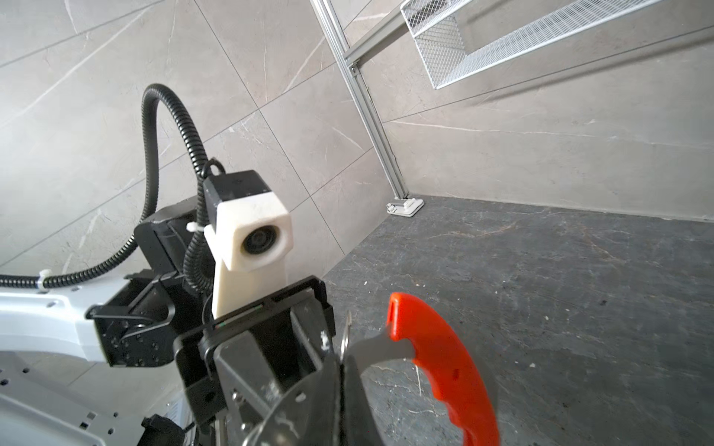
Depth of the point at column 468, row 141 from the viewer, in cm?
57.7 cm.
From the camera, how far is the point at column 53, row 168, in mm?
494 mm.
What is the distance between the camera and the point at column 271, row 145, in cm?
67.4 cm.
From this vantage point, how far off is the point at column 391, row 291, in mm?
526 mm.
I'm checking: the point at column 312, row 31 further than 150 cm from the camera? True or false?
False.
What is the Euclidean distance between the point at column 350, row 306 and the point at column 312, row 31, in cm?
68.4 cm.
